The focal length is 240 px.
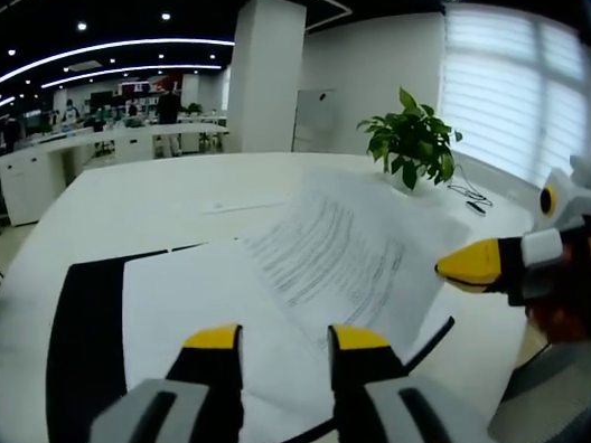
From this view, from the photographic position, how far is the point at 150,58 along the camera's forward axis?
4353 mm

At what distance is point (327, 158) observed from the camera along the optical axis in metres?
1.196

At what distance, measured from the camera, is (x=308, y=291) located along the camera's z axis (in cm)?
28.4

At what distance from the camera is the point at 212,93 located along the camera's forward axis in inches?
239.87

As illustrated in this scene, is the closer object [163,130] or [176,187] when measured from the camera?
[176,187]

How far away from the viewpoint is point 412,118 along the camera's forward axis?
71.9 cm

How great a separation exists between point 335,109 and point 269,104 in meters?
1.048

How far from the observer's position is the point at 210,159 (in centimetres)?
89.9

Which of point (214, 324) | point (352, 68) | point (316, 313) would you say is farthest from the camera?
point (352, 68)

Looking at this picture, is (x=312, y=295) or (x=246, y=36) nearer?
(x=312, y=295)

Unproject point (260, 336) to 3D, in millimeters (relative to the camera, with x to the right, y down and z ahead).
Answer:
(-35, 116, 216)

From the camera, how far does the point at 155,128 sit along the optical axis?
7.033 feet

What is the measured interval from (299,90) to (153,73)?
4841 mm

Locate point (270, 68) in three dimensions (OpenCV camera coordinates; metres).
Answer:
(-0.287, -1.843, 2.403)

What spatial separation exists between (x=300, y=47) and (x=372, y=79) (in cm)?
102.2

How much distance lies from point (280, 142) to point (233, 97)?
2.863 ft

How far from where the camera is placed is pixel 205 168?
776mm
